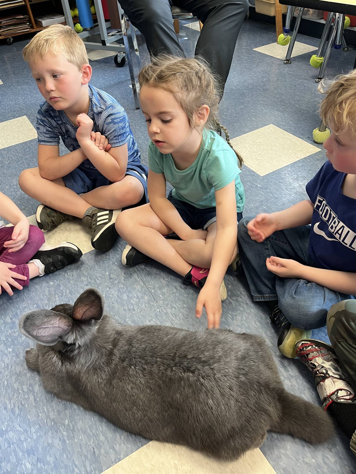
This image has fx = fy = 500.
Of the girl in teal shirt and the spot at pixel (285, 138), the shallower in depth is the girl in teal shirt.
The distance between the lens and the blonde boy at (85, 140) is 1.51 meters.
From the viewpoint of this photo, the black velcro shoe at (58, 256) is 1.49 meters away.
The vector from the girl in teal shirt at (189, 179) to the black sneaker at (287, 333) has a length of 0.50 meters.
